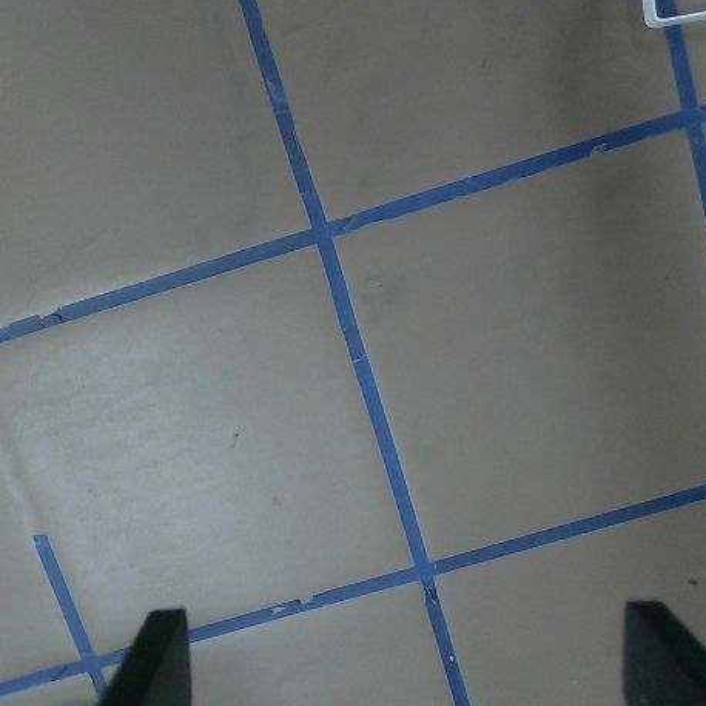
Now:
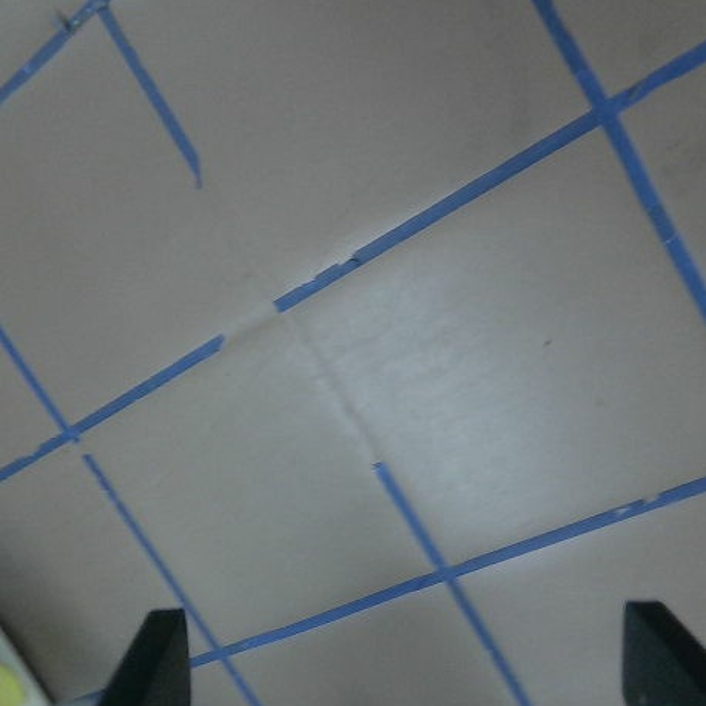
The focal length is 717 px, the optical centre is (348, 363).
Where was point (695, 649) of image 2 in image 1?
on the gripper
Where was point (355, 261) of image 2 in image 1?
[58, 317]
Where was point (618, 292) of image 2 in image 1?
[308, 398]
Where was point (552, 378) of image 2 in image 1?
[235, 470]
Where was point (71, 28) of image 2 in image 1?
out of view
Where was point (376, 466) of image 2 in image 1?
[37, 538]
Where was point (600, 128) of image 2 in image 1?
[315, 247]
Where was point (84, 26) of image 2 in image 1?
out of view
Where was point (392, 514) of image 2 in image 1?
[45, 592]
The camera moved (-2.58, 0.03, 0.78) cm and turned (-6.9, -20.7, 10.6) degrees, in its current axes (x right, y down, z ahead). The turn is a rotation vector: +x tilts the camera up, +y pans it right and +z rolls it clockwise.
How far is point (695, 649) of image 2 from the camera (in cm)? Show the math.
Match in image 1: it moves with the camera, so can't triangulate
Depth ≈ 12.3 cm
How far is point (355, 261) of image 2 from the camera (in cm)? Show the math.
Match in image 1: (58, 317)
Lens distortion: small
With the camera's turn undone = (58, 317) rotated by (6.9, 20.7, -10.6) degrees = (318, 263)
Parallax in x = 318 - 355 = -37 px
Pixels from centre = 318 - 348 = -30 px
Depth = (focal length × move right - pixels from centre × move ahead) / parallax = (717 × (-2.58) - (-30) × 0.78) / (-37) = (-1849.86 - (-23.4)) / (-37) = -1826.46 / (-37) = 49.4 cm
